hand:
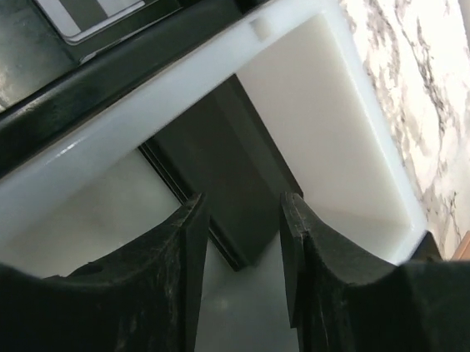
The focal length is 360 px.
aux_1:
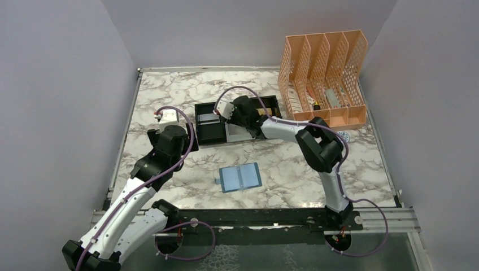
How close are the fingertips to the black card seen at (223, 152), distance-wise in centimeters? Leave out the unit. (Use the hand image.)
3.4
